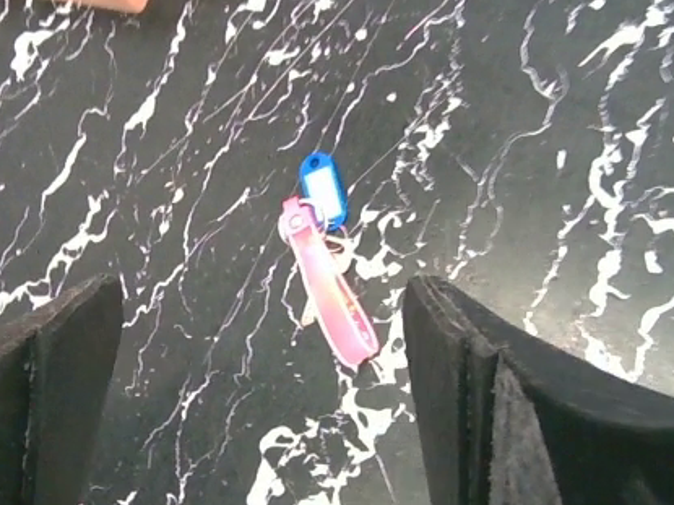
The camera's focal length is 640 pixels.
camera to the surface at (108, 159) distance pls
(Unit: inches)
16.5 inches
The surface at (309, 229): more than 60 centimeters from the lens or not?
No
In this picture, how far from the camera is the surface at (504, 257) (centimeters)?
34.5 centimeters
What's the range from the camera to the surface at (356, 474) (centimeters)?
34.0 centimeters
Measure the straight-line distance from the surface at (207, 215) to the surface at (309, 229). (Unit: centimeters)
7.0 centimeters
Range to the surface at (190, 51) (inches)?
16.6 inches
